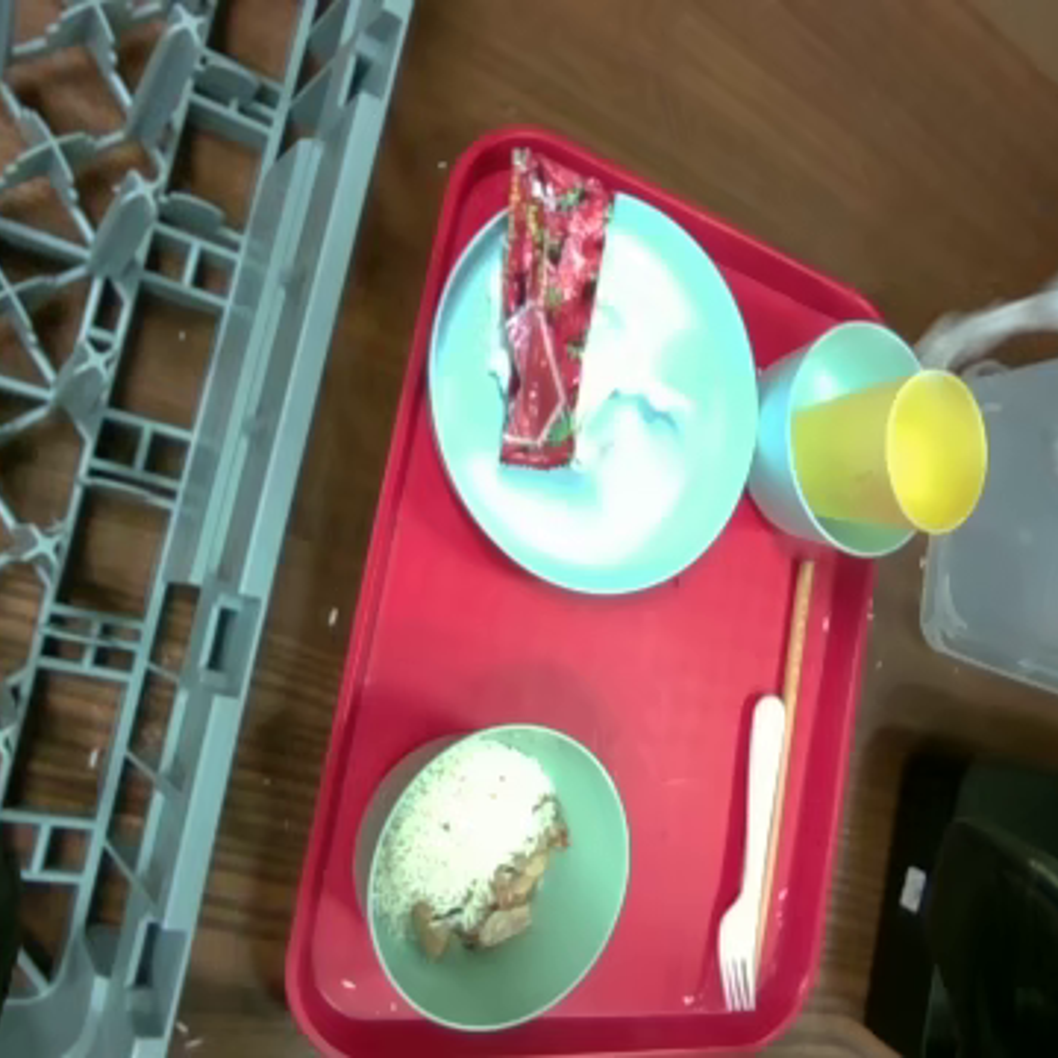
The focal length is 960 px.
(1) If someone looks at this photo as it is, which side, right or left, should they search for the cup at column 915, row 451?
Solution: Right
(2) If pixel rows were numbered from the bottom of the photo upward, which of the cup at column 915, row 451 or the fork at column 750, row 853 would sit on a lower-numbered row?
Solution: The fork
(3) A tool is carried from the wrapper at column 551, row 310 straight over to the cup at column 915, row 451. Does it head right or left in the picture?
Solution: Right
